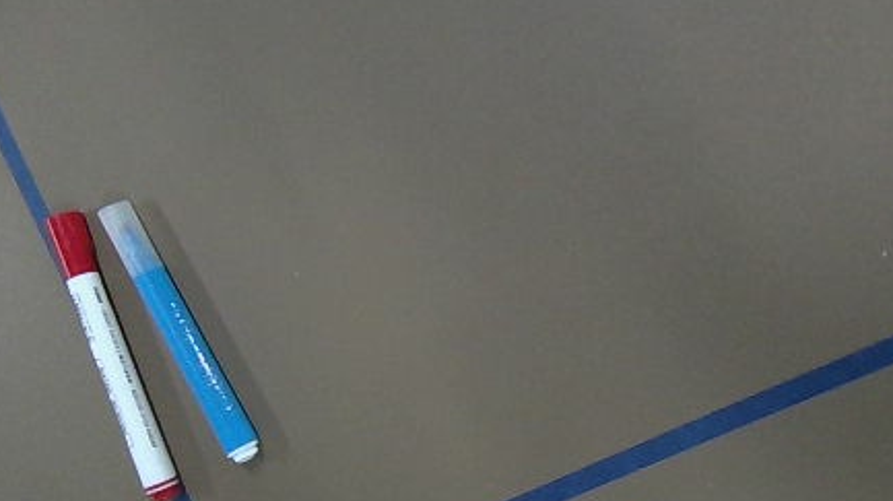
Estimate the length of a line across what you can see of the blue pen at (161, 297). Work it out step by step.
Actual span ≈ 13.0 cm
Edges: (111, 204), (248, 457)
Span in the image = sqrt((248 - 111)^2 + (457 - 204)^2) = 288 px
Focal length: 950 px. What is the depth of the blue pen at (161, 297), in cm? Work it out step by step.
Distance = focal length * actual span / span in the image = 950 * 13.0 / 288 = 42.9 cm
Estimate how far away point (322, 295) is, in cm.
40.7
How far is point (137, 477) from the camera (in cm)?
44.7
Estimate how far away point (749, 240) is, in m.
0.35
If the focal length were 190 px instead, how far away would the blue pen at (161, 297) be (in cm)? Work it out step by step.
Distance = focal length * actual span / span in the image = 190 * 13.0 / 288 = 8.6 cm
